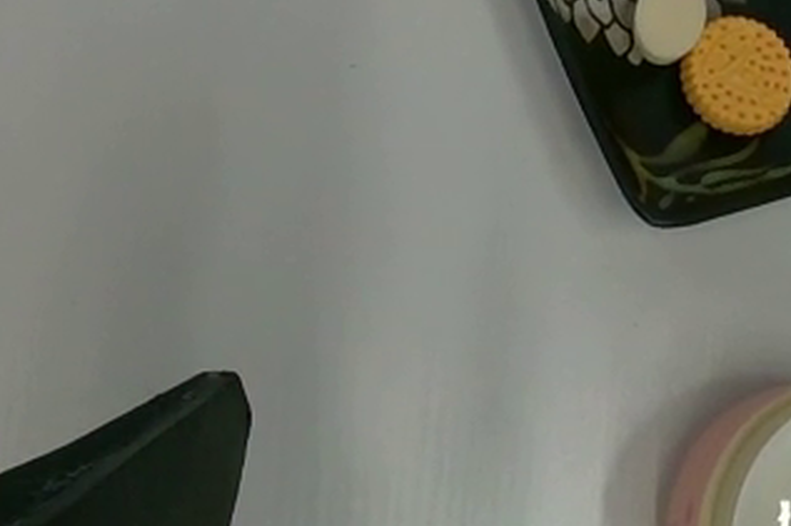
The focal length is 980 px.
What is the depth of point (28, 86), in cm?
33.7
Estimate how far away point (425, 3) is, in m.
0.374
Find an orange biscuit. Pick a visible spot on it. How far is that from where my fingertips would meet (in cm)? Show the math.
Where the fingertips would meet: pixel (520, 394), depth ≈ 14.9 cm
Orange biscuit: pixel (737, 73), depth ≈ 38.0 cm
Forward = object depth - fingertip depth = 38.0 - 14.9 = 23.1 cm
Right of the fingertips ≈ 8.6 cm
Down from the fingertips ≈ -9.5 cm
Straight-line distance = √(forward² + right² + down²) = √(23.1² + 8.6² + (-9.5)²) = 26.4 cm
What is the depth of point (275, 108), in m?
0.355
